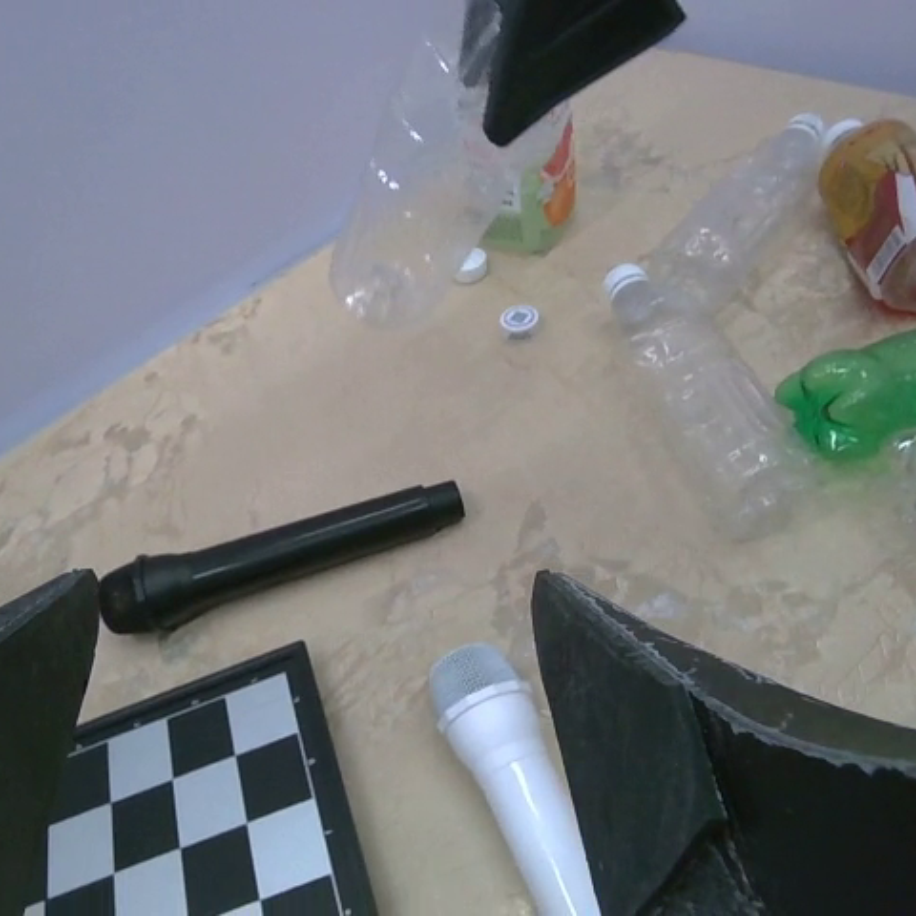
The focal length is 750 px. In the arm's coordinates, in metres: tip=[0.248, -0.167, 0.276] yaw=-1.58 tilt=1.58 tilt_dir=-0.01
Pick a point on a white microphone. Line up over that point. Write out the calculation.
White microphone: at (483, 705)
Going straight down, the gripper lands at: (487, 895)
Error right in the picture ≈ 0.013 m
Error up in the picture ≈ 0.068 m
Picture right, in the arm's axes = (cos(yaw), sin(yaw)) = (cos(-1.58), sin(-1.58)) = (-0.009, -1.000)
Picture up, in the arm's axes = (-sin(yaw), cos(yaw)) = (1.000, -0.009)
Move = error right × picture right + error up × picture up = 0.013 × (-0.009, -1.000) + 0.068 × (1.000, -0.009) = (0.068, -0.014) m
New position = tip + move = (0.248, -0.167) + (0.068, -0.014) = (0.316, -0.181) m
Distance to move = √(0.068² + (-0.014)²) = 0.069 m
Lined up to begin with (within 0.02 m)? 0.069 ≥ 0.02, so no
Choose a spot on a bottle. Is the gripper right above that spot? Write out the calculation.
Bottle: at (729, 434)
Going straight down, the gripper lands at: (487, 895)
Error right in the picture ≈ 0.171 m
Error up in the picture ≈ 0.216 m
Picture right, in the arm's axes = (cos(yaw), sin(yaw)) = (cos(-1.58), sin(-1.58)) = (-0.009, -1.000)
Picture up, in the arm's axes = (-sin(yaw), cos(yaw)) = (1.000, -0.009)
Move = error right × picture right + error up × picture up = 0.171 × (-0.009, -1.000) + 0.216 × (1.000, -0.009) = (0.214, -0.173) m
New position = tip + move = (0.248, -0.167) + (0.214, -0.173) = (0.462, -0.340) m
Distance to move = √(0.214² + (-0.173)²) = 0.275 m
Lined up (within 0.02 m)? 0.275 ≥ 0.02, so no
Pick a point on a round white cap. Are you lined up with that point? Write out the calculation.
Round white cap: at (623, 275)
Going straight down, the gripper lands at: (487, 895)
Error right in the picture ≈ 0.148 m
Error up in the picture ≈ 0.362 m
Picture right, in the arm's axes = (cos(yaw), sin(yaw)) = (cos(-1.58), sin(-1.58)) = (-0.009, -1.000)
Picture up, in the arm's axes = (-sin(yaw), cos(yaw)) = (1.000, -0.009)
Move = error right × picture right + error up × picture up = 0.148 × (-0.009, -1.000) + 0.362 × (1.000, -0.009) = (0.361, -0.151) m
New position = tip + move = (0.248, -0.167) + (0.361, -0.151) = (0.609, -0.318) m
Distance to move = √(0.361² + (-0.151)²) = 0.391 m
Lined up (within 0.02 m)? 0.391 ≥ 0.02, so no
